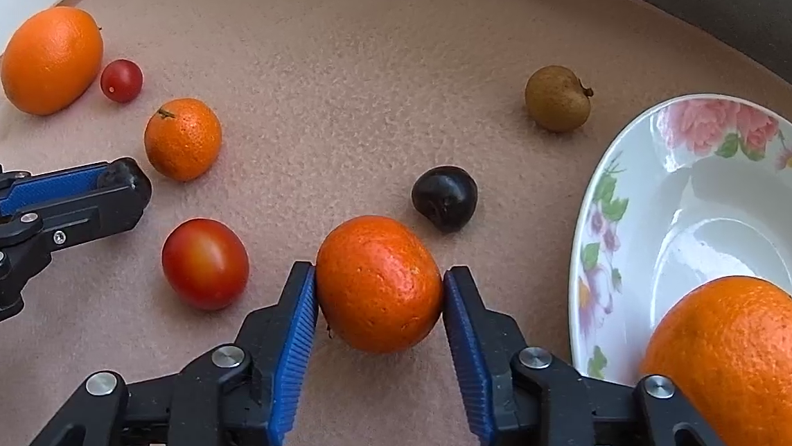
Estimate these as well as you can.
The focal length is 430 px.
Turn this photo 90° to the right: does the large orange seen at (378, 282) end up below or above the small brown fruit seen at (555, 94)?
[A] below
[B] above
B

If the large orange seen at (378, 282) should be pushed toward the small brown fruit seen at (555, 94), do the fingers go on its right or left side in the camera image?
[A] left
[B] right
A

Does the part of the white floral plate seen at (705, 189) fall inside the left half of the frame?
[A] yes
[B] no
B

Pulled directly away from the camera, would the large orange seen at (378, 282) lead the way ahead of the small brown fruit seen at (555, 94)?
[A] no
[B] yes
A

